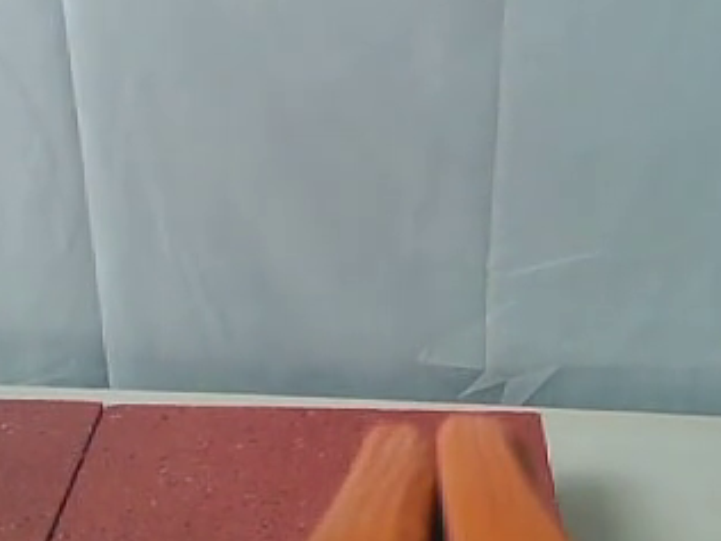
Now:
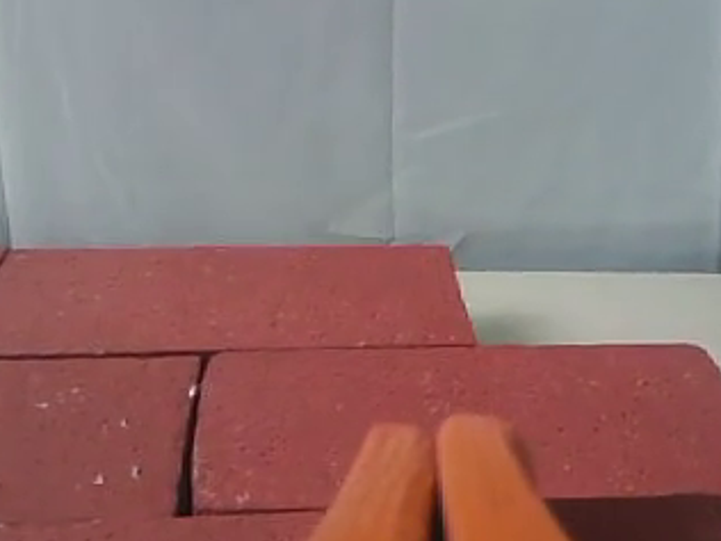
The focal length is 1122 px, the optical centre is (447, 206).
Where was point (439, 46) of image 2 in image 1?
[541, 189]
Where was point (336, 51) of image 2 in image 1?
[435, 189]
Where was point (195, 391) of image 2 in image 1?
out of view
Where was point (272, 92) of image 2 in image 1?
[368, 226]
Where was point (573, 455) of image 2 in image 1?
out of view
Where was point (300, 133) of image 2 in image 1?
[394, 266]
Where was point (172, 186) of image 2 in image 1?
[265, 310]
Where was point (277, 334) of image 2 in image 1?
out of view
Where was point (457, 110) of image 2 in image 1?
[557, 250]
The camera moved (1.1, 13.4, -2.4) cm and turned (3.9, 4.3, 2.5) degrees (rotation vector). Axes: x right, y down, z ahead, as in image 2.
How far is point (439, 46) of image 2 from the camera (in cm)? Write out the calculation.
Same point in image 1: (541, 189)
Lens distortion: small
Without the rotation = (541, 189) rotated by (-3.9, -4.3, -2.5) degrees = (457, 263)
Parallax in y = 263 − 46 = 217 px
Pixels from centre = 263 − 206 = 57 px
Depth = (focal length × move down − pixels from centre × move ahead) ÷ parallax = (1122 × 13.4 − 57 × (-2.4)) ÷ 217 = (15034.8 − (-136.8)) ÷ 217 = 15171.6 ÷ 217 = 69.9 cm
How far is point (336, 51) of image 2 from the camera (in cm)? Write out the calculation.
Same point in image 1: (435, 189)
Lens distortion: small
Without the rotation = (435, 189) rotated by (-3.9, -4.3, -2.5) degrees = (351, 268)
Parallax in y = 268 − 51 = 217 px
Pixels from centre = 268 − 206 = 62 px
Depth = (focal length × move down − pixels from centre × move ahead) ÷ parallax = (1122 × 13.4 − 62 × (-2.4)) ÷ 217 = (15034.8 − (-148.8)) ÷ 217 = 15183.6 ÷ 217 = 70.0 cm
